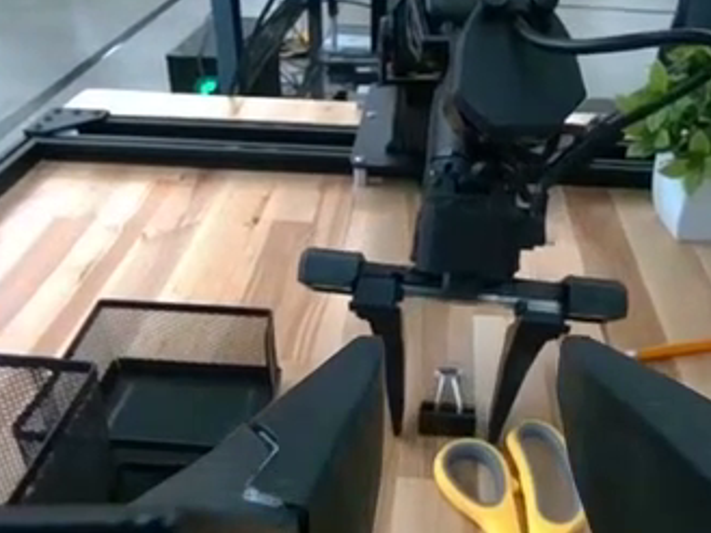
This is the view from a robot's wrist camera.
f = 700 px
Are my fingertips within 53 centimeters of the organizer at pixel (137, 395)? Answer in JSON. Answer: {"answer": true}
